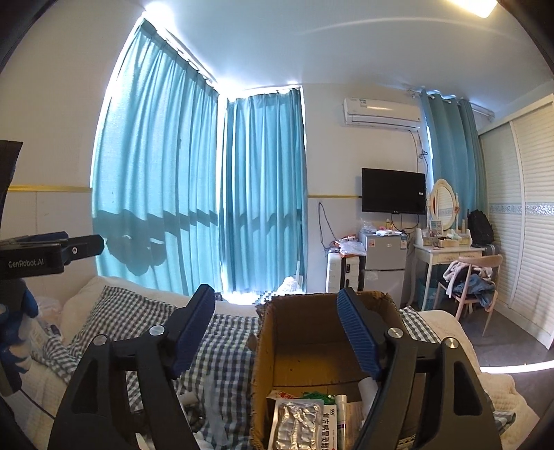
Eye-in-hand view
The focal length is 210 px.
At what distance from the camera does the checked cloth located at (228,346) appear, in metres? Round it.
0.43 m.

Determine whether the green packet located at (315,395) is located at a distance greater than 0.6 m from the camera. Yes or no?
No.

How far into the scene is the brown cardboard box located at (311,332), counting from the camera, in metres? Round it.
0.40 m.

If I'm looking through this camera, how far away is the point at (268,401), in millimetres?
269 mm.

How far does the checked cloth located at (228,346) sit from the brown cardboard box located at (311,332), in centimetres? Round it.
19 cm.

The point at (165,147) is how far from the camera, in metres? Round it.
1.34 m.

